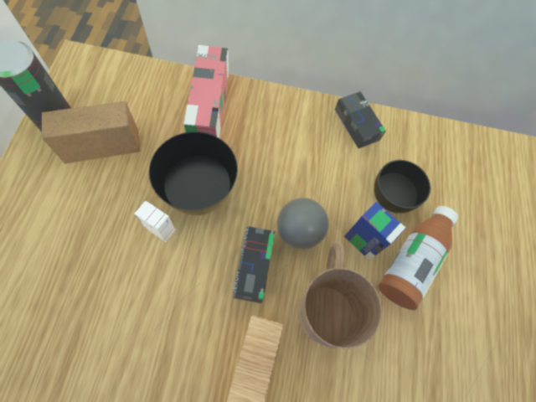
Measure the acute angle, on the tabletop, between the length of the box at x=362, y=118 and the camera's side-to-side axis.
~66°
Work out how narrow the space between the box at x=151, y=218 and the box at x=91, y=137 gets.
~103 millimeters
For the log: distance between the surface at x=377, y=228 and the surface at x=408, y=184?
~150 millimeters
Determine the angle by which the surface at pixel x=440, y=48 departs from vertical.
~0°
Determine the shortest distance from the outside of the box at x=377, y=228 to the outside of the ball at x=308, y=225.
~29 millimeters
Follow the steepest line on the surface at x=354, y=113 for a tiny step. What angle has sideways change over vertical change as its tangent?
~89°
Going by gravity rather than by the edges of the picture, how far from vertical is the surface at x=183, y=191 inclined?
~90°
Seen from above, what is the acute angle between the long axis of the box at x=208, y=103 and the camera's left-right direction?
~86°
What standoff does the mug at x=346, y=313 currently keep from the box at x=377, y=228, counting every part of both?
~32 millimeters
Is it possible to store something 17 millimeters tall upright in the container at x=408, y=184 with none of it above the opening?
yes
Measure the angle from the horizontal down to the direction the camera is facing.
~67°
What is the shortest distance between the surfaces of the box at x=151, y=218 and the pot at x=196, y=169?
~13 millimeters
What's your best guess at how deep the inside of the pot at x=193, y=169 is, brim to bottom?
~46 millimeters
